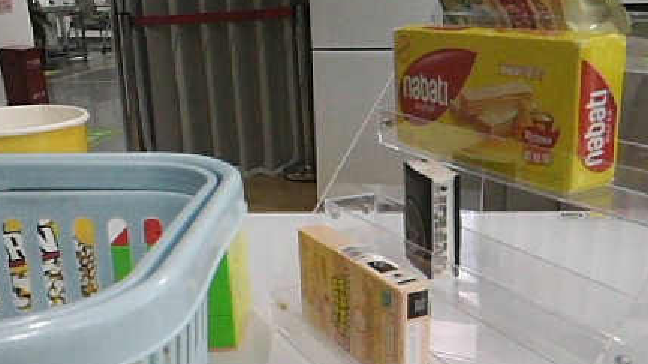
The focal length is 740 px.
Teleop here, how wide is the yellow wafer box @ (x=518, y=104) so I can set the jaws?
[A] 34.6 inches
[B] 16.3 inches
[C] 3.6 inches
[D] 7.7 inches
C
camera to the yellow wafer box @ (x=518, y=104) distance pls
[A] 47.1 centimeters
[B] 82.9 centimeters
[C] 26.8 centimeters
A
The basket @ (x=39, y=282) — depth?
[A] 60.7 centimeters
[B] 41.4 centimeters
B
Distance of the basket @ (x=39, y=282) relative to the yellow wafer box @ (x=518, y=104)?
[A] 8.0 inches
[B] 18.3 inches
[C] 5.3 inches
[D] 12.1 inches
D
